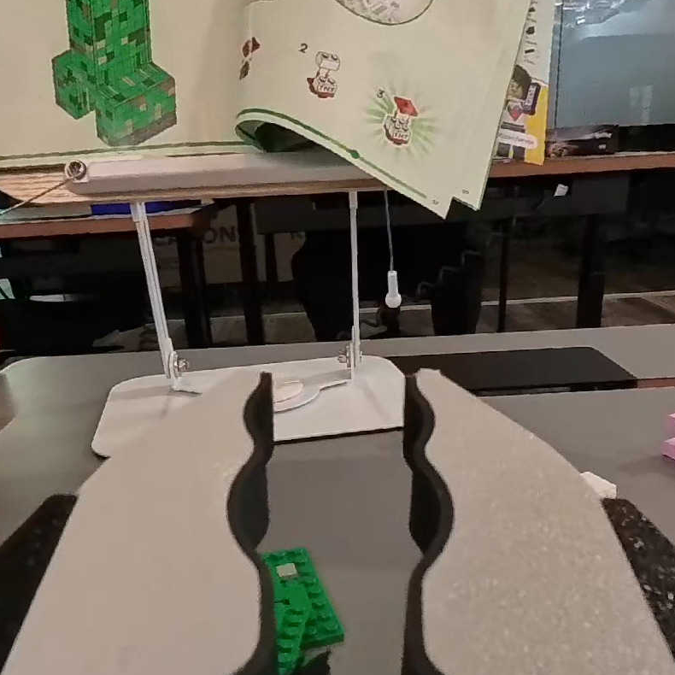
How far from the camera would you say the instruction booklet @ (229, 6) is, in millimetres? 445
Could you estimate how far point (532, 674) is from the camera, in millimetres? 66
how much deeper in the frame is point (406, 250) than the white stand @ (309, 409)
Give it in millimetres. 1397
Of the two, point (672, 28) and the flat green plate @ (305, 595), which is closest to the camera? flat green plate @ (305, 595)
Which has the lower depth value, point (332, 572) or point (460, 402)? point (460, 402)
